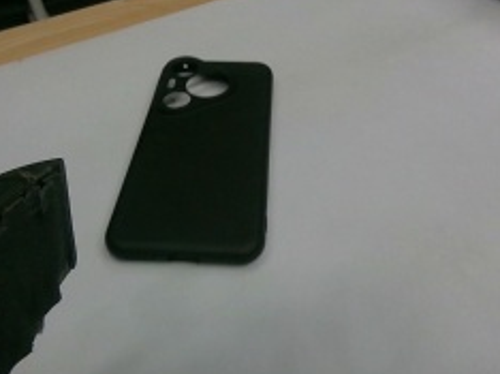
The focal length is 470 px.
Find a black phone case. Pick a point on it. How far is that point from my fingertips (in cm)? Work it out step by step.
Where the fingertips would meet: at (295, 193), depth ≈ 11.4 cm
Black phone case: at (189, 216), depth ≈ 23.1 cm
Ahead = object depth - fingertip depth = 23.1 - 11.4 = 11.7 cm
Right of the fingertips ≈ -4.3 cm
Down from the fingertips ≈ 1.9 cm
Total distance = √(ahead² + right² + down²) = √(11.7² + (-4.3)² + 1.9²) = 12.6 cm
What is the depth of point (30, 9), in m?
1.609
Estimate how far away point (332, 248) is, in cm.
22.9
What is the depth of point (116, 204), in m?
0.237
